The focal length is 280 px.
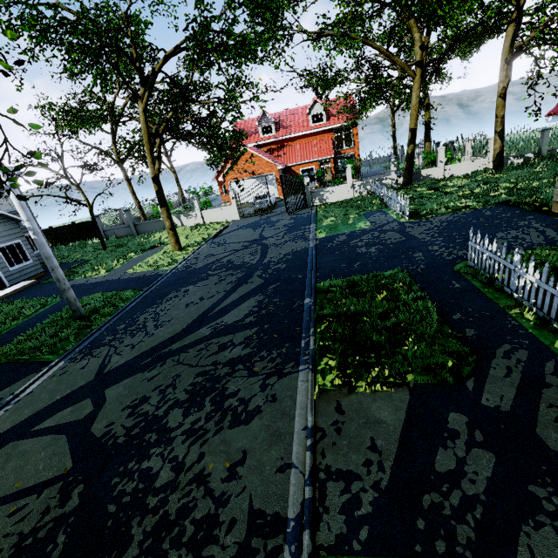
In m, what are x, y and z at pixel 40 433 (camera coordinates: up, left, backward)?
(-2.97, 4.58, -5.36)

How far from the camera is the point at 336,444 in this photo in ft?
13.3

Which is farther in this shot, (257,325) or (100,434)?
(257,325)

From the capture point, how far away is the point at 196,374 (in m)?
6.08

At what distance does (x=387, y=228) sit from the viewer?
12.8 metres

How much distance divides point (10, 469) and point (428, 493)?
21.3ft

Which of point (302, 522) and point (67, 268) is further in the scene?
point (67, 268)

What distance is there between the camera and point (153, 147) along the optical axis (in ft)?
49.4

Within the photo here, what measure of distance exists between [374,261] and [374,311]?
11.2 feet

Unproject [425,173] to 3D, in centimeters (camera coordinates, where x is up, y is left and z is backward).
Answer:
(797, -1098, -2098)

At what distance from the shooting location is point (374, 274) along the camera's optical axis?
28.3ft

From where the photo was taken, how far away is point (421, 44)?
17.2m

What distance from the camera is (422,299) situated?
689 centimetres

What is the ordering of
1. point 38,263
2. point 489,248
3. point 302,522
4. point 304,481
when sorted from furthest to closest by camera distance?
1. point 38,263
2. point 489,248
3. point 304,481
4. point 302,522

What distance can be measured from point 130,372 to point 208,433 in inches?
122

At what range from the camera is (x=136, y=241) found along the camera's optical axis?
20.7 metres

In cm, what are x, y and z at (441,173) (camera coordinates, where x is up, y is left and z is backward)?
(782, -1210, -2077)

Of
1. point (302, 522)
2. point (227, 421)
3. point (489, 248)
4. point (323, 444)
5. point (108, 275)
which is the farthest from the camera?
point (108, 275)

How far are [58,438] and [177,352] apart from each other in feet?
8.63

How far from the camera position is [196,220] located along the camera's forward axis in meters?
24.6

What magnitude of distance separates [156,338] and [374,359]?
19.1 feet

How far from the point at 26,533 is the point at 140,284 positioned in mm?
9739

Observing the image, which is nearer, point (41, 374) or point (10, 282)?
point (41, 374)
